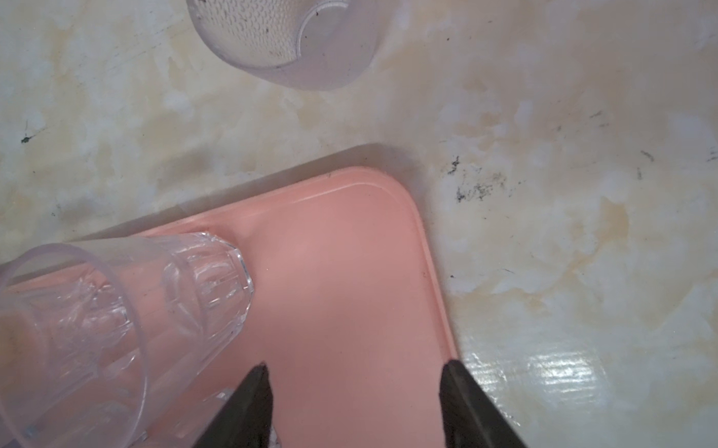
Of the spot at (663, 289) and the spot at (239, 172), the camera is closer to the spot at (663, 289).
Of the spot at (511, 3) and the spot at (384, 364), the camera is closer to the spot at (511, 3).
In this image, the depth of the spot at (627, 177) is roughly 16.7 cm.
Straight-line distance, the spot at (239, 172) to the spot at (511, 3): 17.9 cm.
From the lens, the spot at (703, 178) is about 16.1 cm away.
The spot at (31, 331) is at a depth of 16.1 cm.
